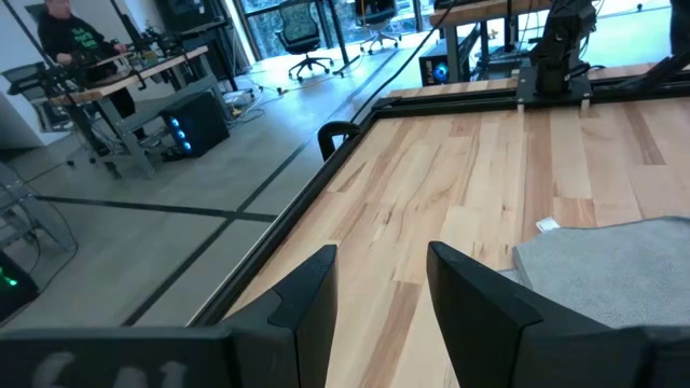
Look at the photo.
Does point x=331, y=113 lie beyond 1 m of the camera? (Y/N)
Y.

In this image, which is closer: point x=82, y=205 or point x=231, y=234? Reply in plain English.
The closer one is point x=231, y=234.

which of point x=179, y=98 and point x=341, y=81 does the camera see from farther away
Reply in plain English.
The farther one is point x=341, y=81.

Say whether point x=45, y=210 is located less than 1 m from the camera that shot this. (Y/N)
N.

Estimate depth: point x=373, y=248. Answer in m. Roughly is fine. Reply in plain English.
Estimated at 0.5 m.

